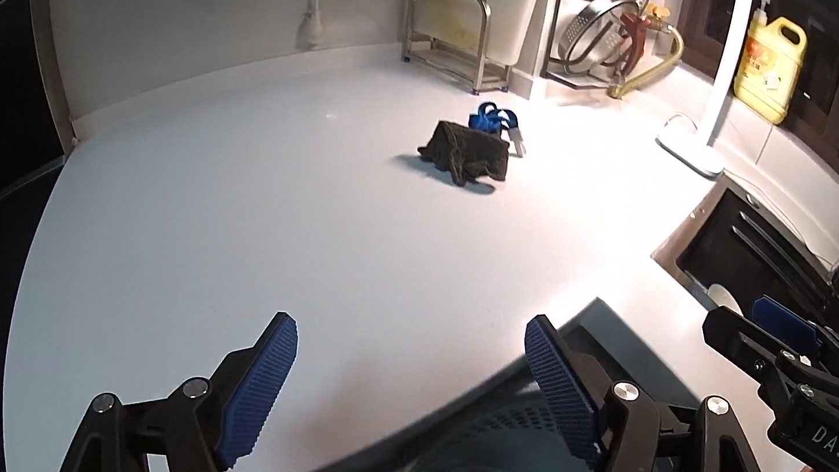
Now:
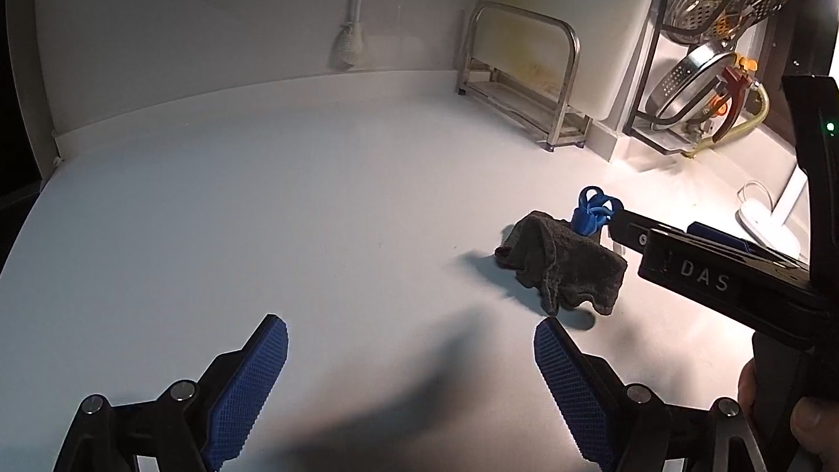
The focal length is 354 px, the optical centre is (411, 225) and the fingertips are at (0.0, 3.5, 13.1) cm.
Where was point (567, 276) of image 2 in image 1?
[468, 158]
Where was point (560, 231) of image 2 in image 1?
[459, 128]
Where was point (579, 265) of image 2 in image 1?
[475, 148]
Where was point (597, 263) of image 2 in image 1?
[486, 145]
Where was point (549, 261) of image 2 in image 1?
[452, 147]
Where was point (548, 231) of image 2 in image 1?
[450, 129]
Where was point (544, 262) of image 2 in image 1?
[449, 149]
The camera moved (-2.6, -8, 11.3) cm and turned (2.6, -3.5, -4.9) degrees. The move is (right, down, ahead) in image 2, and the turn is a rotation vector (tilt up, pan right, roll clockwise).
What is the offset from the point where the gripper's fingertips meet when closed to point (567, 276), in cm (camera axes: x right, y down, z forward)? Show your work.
Match in image 1: (468, 158)
Lens distortion: too large to triangulate
Depth by eye ≈ 22.3 cm
Right of the camera ≈ 10.7 cm
Down from the camera ≈ 3.5 cm
Offset = (right, down, depth) − fingertips = (10.7, 3.5, 22.3) − (0.0, 3.5, 13.1) = (10.7, 0.0, 9.2) cm
Between the fingers? no
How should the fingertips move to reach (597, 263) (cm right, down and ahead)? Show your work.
Match in image 1: (486, 145)
Lens distortion: too large to triangulate
Depth by eye ≈ 21.3 cm
Right of the camera ≈ 12.4 cm
Down from the camera ≈ 2.5 cm
Offset = (right, down, depth) − fingertips = (12.4, 2.5, 21.3) − (0.0, 3.5, 13.1) = (12.4, -1.0, 8.2) cm
Between the fingers? no
